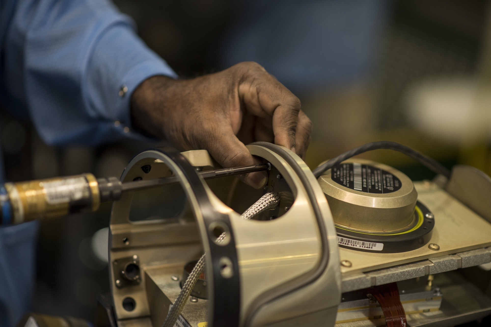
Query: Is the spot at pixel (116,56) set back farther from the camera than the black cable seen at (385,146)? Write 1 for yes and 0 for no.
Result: 1
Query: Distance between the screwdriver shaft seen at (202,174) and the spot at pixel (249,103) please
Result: 109 millimeters
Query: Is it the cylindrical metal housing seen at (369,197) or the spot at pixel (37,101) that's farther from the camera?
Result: the spot at pixel (37,101)
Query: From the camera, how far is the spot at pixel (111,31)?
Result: 660 millimeters
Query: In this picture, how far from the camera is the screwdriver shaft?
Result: 415 millimeters
